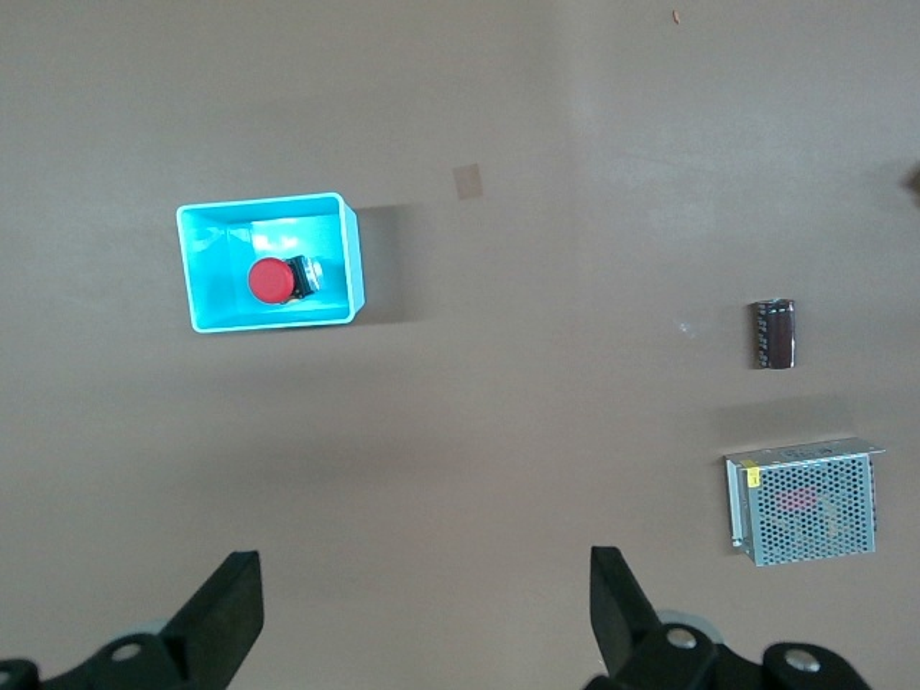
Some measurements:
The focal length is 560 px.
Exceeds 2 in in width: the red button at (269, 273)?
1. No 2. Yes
1. No
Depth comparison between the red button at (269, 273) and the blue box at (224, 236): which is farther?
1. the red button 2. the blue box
2. the blue box
